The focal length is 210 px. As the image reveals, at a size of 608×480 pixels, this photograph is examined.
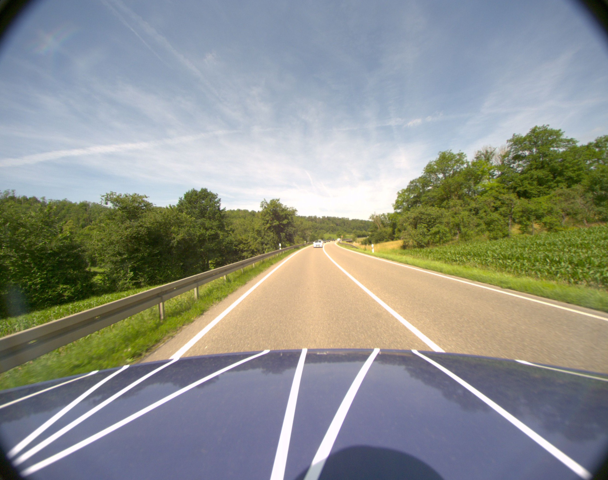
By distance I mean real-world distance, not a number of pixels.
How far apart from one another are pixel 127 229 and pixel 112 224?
185 centimetres

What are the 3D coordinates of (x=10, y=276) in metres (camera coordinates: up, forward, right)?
(-2.21, 13.99, -19.32)

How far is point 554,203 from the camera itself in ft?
95.1

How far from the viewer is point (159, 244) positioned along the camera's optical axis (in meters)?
22.7

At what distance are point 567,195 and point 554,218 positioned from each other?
14.0 m

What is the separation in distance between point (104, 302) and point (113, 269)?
25.3ft

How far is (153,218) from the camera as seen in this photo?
20.0 meters

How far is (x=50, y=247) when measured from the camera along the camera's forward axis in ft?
49.7

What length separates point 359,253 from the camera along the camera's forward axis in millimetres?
24212

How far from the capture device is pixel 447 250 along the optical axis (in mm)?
22872

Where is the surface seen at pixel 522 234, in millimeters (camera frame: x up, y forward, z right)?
(1110, 28691, 29243)

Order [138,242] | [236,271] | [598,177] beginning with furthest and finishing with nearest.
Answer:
[598,177] > [138,242] > [236,271]

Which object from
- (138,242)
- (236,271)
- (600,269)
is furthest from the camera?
(138,242)

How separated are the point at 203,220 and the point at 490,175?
66938 millimetres

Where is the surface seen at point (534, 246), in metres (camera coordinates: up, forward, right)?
(-0.36, 17.48, 18.81)

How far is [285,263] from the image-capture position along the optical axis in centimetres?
1543

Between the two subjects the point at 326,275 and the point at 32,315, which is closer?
the point at 326,275

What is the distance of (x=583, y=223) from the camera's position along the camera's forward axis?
2716 cm

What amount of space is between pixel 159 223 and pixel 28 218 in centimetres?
952

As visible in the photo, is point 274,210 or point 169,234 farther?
point 274,210

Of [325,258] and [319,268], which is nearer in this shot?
[319,268]

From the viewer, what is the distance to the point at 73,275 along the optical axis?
1681 cm

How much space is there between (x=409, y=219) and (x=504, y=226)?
475 inches
